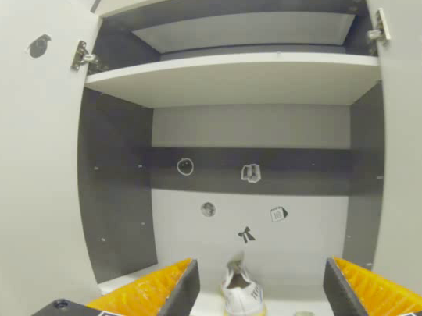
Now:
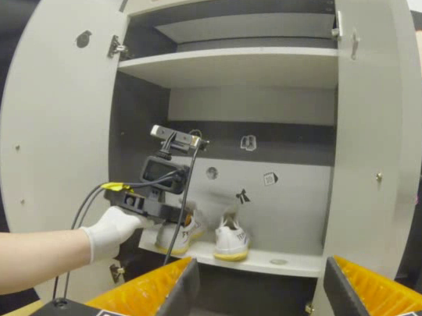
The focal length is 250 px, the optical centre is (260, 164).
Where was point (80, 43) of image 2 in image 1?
[36, 51]
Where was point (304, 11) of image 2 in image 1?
[321, 10]
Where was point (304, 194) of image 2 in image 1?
[320, 230]
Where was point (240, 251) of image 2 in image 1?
[257, 313]
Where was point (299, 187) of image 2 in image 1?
[314, 222]
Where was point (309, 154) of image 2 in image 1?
[324, 184]
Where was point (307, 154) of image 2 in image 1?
[322, 183]
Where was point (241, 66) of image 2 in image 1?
[245, 79]
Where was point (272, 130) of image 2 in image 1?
[279, 157]
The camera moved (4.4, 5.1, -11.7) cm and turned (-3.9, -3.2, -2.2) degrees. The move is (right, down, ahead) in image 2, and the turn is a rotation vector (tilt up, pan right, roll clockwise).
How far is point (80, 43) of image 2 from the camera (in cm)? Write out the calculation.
Same point in image 1: (36, 51)
Lens distortion: too large to triangulate
Depth by eye ≈ 33.0 cm
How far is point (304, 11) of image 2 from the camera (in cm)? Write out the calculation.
Same point in image 1: (321, 10)
Lens distortion: too large to triangulate
Depth by eye ≈ 45.5 cm
